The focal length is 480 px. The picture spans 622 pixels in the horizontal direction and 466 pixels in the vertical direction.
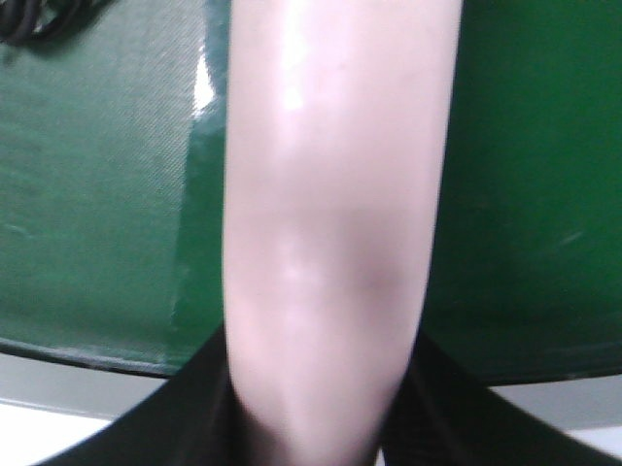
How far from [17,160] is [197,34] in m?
0.10

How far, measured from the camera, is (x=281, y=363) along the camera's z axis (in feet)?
0.27

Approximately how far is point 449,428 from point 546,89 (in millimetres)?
174

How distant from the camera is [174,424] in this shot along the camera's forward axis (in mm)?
69

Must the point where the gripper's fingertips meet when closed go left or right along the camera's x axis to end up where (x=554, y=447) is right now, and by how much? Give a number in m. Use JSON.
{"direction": "right", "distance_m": 0.031}

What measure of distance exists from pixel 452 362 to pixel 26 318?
212 millimetres

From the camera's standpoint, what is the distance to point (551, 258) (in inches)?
8.45

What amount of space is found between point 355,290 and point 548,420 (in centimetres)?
16.8

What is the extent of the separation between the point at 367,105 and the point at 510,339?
0.18m

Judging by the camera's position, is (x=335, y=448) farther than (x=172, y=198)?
No

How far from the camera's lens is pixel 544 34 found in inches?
7.67

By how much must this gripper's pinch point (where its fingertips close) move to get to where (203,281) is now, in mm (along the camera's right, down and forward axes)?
(-50, 0, 100)

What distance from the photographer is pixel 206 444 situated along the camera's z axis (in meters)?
0.06

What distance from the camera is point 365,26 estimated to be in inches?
2.90

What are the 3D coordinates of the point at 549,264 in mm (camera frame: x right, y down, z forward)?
(105, 22, 215)

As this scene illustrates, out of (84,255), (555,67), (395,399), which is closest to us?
(395,399)

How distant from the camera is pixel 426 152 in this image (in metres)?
0.08

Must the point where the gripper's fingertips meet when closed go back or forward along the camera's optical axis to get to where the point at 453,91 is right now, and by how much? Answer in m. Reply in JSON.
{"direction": "forward", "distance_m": 0.049}

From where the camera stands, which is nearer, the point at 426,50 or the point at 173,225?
the point at 426,50

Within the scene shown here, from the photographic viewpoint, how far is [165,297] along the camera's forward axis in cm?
22.2

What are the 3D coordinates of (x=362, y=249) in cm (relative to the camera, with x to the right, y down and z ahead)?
(0.8, 0.6, 8.0)

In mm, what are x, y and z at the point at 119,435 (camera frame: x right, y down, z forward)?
(-27, 30, 67)

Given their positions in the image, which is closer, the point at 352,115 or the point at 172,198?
the point at 352,115

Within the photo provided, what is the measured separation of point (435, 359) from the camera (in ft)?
0.29

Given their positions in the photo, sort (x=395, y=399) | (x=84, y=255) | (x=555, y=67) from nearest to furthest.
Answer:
(x=395, y=399), (x=555, y=67), (x=84, y=255)

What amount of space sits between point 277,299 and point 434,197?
34 mm

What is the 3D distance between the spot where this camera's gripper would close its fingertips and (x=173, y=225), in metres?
0.12
